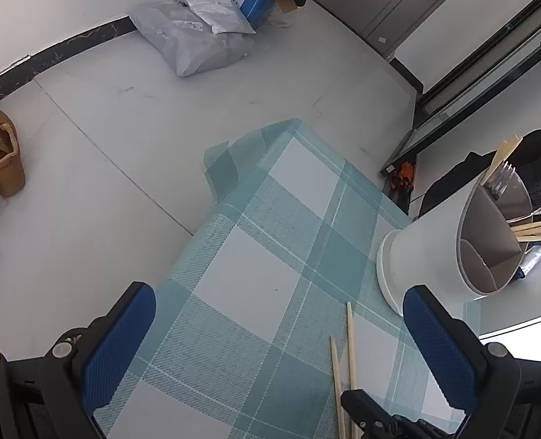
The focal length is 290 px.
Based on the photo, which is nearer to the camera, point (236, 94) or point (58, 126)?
point (58, 126)

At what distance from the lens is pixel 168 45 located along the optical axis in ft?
2.645

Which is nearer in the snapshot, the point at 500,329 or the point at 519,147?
the point at 500,329

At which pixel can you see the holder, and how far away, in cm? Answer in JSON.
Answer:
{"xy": [421, 257], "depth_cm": 26.1}

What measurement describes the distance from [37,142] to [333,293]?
0.758 m

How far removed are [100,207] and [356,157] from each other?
974 millimetres

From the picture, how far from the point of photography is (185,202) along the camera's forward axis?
714 mm

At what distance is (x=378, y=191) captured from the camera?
0.390m

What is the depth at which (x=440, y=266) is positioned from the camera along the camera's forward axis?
241 mm

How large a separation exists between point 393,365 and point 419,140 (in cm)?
105.6

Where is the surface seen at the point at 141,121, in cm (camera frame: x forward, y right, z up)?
(73.7, -36.3, 27.1)

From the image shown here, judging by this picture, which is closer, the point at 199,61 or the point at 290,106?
the point at 199,61

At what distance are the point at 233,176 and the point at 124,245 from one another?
330 millimetres

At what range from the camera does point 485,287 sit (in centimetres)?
23.1

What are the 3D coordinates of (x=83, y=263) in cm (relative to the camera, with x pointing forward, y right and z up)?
(53.5, -39.9, -9.7)

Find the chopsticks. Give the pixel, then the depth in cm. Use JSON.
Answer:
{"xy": [349, 338], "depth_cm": 26.1}

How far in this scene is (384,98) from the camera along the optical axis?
64.39 inches

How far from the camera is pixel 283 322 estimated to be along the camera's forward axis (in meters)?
0.236

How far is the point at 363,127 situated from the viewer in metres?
1.311
